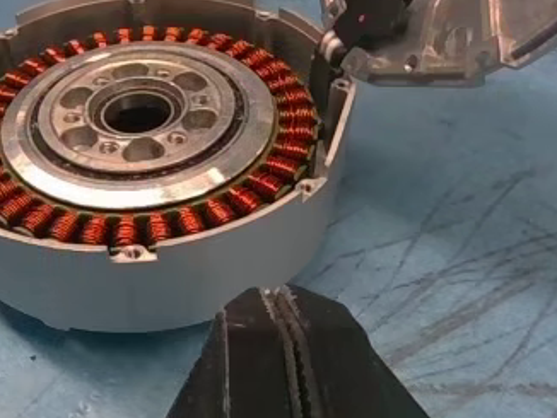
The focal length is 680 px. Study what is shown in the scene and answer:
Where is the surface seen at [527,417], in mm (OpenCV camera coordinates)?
(47, 40, 133)

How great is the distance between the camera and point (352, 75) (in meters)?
0.152

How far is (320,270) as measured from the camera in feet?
0.515

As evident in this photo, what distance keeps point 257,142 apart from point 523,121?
0.090 m

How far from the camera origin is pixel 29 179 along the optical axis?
0.442ft

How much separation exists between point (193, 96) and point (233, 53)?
0.072 ft

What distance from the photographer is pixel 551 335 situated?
0.147 m

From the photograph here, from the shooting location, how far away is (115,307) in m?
0.123

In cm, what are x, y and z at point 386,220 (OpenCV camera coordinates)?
(2.6, 0.3, 16.9)

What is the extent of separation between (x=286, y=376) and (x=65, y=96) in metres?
0.104

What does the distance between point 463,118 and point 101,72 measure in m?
0.102

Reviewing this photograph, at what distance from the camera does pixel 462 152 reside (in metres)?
0.188

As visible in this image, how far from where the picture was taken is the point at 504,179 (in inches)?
7.11

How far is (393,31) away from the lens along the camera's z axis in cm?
14.6

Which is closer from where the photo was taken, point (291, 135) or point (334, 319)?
point (334, 319)

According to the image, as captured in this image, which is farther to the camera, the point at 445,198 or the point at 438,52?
the point at 445,198

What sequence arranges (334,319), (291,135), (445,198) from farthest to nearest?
1. (445,198)
2. (291,135)
3. (334,319)

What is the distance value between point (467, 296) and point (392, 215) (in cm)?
2.8

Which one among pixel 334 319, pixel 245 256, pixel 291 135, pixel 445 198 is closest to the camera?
pixel 334 319

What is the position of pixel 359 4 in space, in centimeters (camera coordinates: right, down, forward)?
(1.8, -4.5, 15.4)

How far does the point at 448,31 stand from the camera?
0.135 meters

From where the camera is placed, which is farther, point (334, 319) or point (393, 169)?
point (393, 169)
